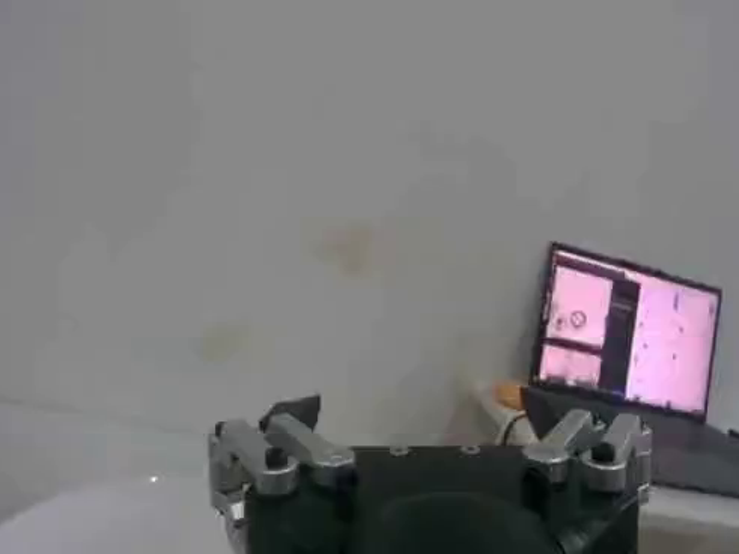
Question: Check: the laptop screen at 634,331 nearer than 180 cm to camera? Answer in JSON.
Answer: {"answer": true}

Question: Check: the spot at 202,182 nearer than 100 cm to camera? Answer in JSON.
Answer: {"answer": true}

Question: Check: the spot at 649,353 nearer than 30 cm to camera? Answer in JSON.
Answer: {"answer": false}

